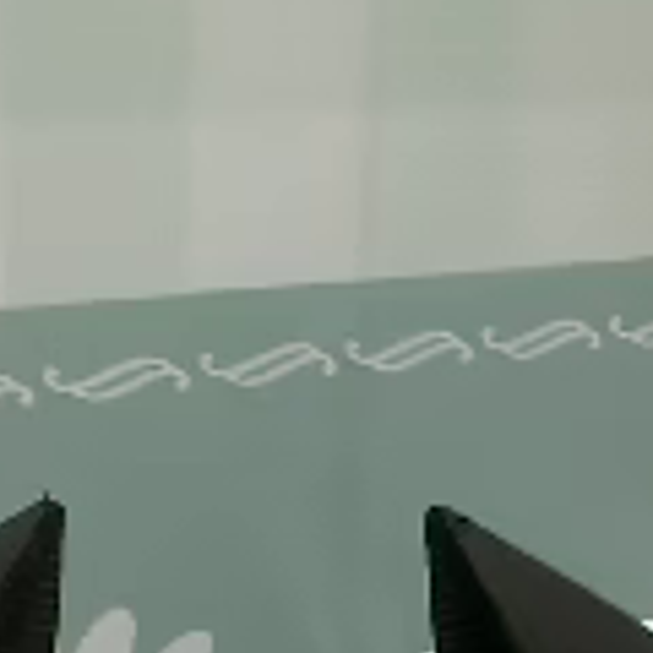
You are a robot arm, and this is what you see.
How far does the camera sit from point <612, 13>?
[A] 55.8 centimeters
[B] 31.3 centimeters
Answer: B
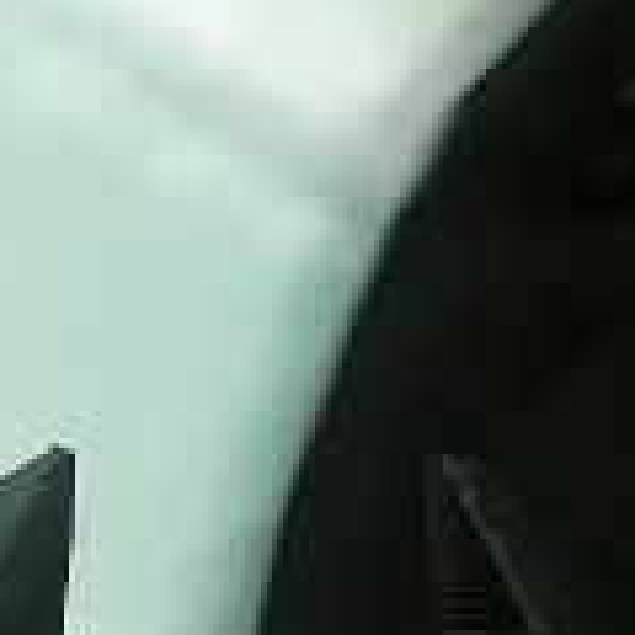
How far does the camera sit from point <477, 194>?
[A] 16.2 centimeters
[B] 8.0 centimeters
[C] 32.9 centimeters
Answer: C
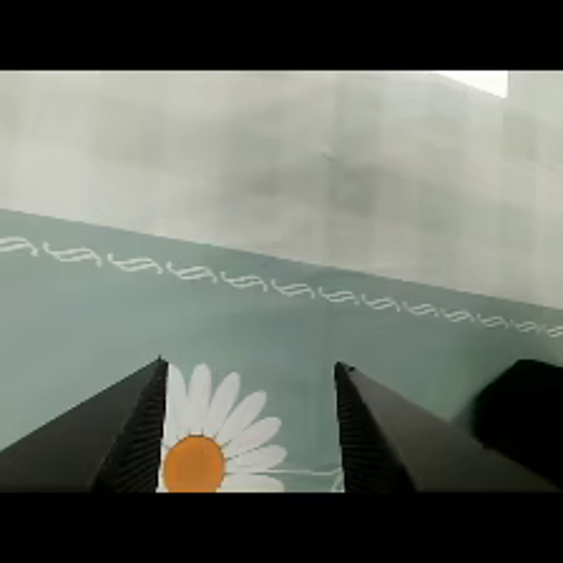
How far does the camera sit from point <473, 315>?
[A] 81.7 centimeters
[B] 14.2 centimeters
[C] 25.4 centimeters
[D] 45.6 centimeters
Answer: D
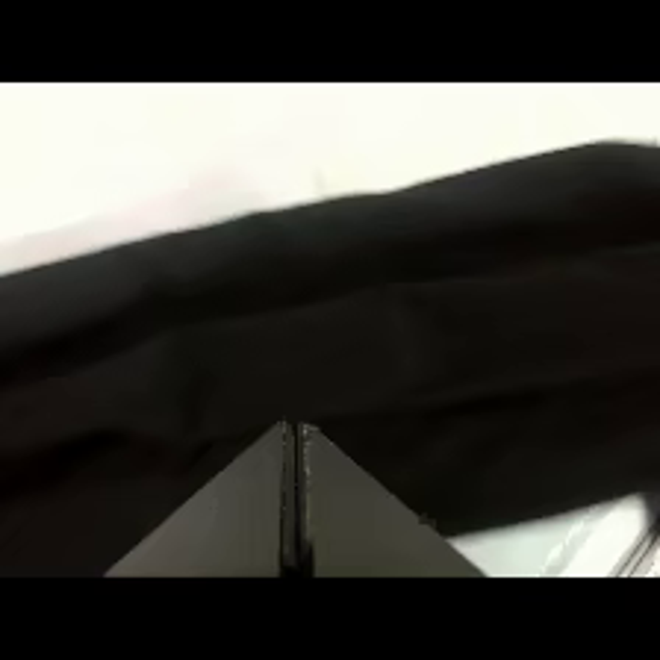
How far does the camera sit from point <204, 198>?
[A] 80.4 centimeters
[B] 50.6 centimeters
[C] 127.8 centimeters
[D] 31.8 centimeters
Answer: D
